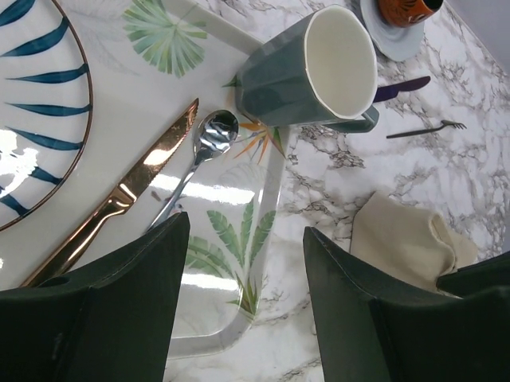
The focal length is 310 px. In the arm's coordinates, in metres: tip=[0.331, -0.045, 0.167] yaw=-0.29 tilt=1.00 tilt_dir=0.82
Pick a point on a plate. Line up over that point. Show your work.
Plate: at (45, 81)
Where the gripper would land: (154, 214)
Offset right in the picture ≈ -0.078 m
Offset up in the picture ≈ 0.096 m
Picture right, in the arm's axes = (cos(yaw), sin(yaw)) = (cos(-0.29), sin(-0.29)) = (0.958, -0.286)
Picture up, in the arm's axes = (-sin(yaw), cos(yaw)) = (0.286, 0.958)
Move = offset right × picture right + offset up × picture up = -0.078 × (0.958, -0.286) + 0.096 × (0.286, 0.958) = (-0.047, 0.114) m
Goal = tip + move = (0.331, -0.045) + (-0.047, 0.114) = (0.284, 0.069) m
Distance to move = √((-0.047)² + 0.114²) = 0.123 m
Already lined up (within 0.02 m)? 0.123 ≥ 0.02, so no
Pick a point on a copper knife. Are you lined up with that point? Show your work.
Copper knife: at (123, 196)
Where the gripper would land: (154, 214)
Offset right in the picture ≈ -0.027 m
Offset up in the picture ≈ 0.016 m
Picture right, in the arm's axes = (cos(yaw), sin(yaw)) = (cos(-0.29), sin(-0.29)) = (0.958, -0.286)
Picture up, in the arm's axes = (-sin(yaw), cos(yaw)) = (0.286, 0.958)
Move = offset right × picture right + offset up × picture up = -0.027 × (0.958, -0.286) + 0.016 × (0.286, 0.958) = (-0.021, 0.023) m
Goal = tip + move = (0.331, -0.045) + (-0.021, 0.023) = (0.310, -0.022) m
Distance to move = √((-0.021)² + 0.023²) = 0.031 m
Lined up (within 0.02 m)? 0.031 ≥ 0.02, so no
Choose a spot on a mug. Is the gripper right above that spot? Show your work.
Mug: at (275, 91)
Where the gripper would land: (154, 214)
Offset right in the picture ≈ 0.073 m
Offset up in the picture ≈ 0.098 m
Picture right, in the arm's axes = (cos(yaw), sin(yaw)) = (cos(-0.29), sin(-0.29)) = (0.958, -0.286)
Picture up, in the arm's axes = (-sin(yaw), cos(yaw)) = (0.286, 0.958)
Move = offset right × picture right + offset up × picture up = 0.073 × (0.958, -0.286) + 0.098 × (0.286, 0.958) = (0.098, 0.073) m
Goal = tip + move = (0.331, -0.045) + (0.098, 0.073) = (0.429, 0.028) m
Distance to move = √(0.098² + 0.073²) = 0.122 m
Lined up (within 0.02 m)? 0.122 ≥ 0.02, so no
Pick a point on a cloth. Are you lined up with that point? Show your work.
Cloth: at (408, 242)
Where the gripper would land: (154, 214)
Offset right in the picture ≈ 0.266 m
Offset up in the picture ≈ -0.041 m
Picture right, in the arm's axes = (cos(yaw), sin(yaw)) = (cos(-0.29), sin(-0.29)) = (0.958, -0.286)
Picture up, in the arm's axes = (-sin(yaw), cos(yaw)) = (0.286, 0.958)
Move = offset right × picture right + offset up × picture up = 0.266 × (0.958, -0.286) + (-0.041) × (0.286, 0.958) = (0.243, -0.115) m
Goal = tip + move = (0.331, -0.045) + (0.243, -0.115) = (0.574, -0.160) m
Distance to move = √(0.243² + (-0.115)²) = 0.269 m
Lined up (within 0.02 m)? 0.269 ≥ 0.02, so no
